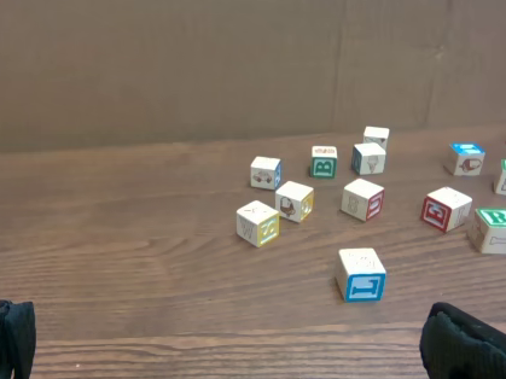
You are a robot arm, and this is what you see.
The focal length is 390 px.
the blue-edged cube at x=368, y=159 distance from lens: 48.5 centimetres
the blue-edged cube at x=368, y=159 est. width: 3.8 centimetres
